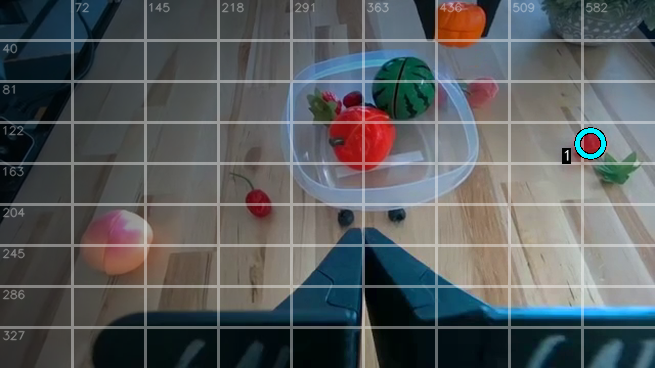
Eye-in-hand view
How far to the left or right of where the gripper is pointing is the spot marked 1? Right 9.2 inches.
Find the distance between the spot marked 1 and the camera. 12.4 inches.
